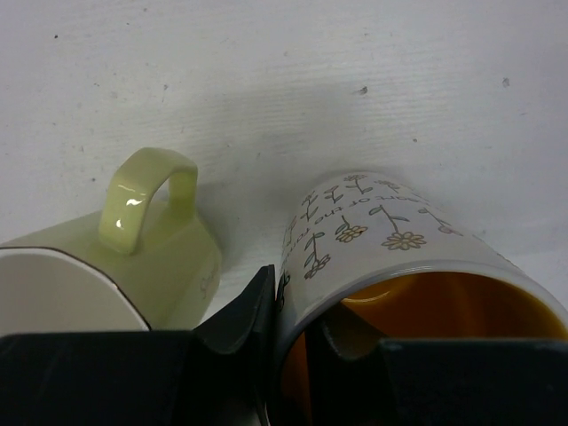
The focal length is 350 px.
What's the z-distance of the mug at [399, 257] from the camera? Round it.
About 0.09 metres.
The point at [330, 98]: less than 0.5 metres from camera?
Yes.
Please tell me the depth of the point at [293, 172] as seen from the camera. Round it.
About 0.21 metres.
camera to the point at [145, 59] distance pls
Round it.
About 0.20 metres.
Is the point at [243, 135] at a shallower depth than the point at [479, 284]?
No.
